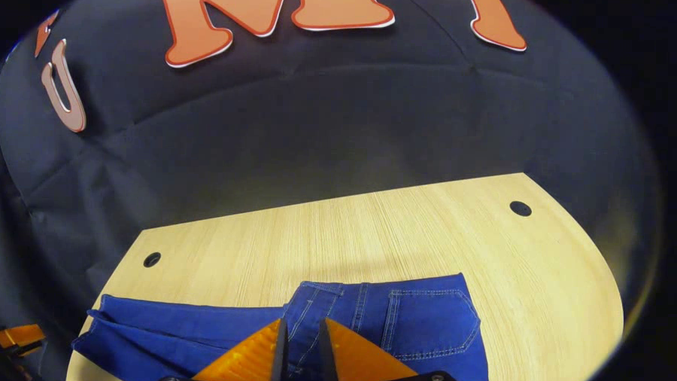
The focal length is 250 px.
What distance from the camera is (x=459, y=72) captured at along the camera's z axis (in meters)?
0.36

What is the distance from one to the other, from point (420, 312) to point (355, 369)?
215 mm

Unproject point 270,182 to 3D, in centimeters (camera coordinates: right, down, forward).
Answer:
(-14.5, -2.1, 50.5)

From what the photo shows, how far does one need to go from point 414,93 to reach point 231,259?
0.51 metres

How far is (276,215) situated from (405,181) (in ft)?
1.02

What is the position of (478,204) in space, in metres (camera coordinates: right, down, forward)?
(0.315, 0.023, 0.477)

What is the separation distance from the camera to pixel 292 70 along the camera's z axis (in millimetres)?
344

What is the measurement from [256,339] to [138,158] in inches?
21.38

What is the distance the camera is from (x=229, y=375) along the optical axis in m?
0.06

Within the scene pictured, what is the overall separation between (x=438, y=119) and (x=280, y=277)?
0.45m

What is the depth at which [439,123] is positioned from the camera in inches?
17.18

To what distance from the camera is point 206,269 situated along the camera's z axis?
0.41m

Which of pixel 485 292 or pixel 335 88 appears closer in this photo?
pixel 485 292

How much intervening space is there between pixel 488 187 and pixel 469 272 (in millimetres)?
299

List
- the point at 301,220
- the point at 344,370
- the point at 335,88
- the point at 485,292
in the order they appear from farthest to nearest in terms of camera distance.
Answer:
the point at 301,220
the point at 335,88
the point at 485,292
the point at 344,370

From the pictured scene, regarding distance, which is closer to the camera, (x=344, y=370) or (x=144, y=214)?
(x=344, y=370)

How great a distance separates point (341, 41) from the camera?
316 mm

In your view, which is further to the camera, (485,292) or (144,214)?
(144,214)

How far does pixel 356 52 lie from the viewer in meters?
0.33

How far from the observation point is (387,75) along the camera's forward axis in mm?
365

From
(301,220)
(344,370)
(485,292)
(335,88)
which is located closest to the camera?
(344,370)

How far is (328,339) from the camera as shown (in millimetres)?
99

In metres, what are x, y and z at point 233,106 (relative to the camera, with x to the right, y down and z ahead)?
(-0.175, -0.174, 0.373)
